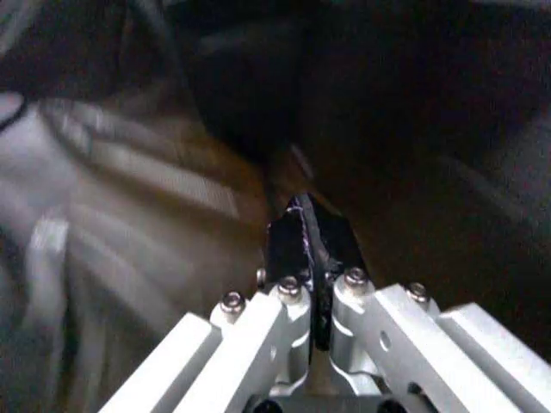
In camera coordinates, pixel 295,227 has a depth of 12 centimetres.
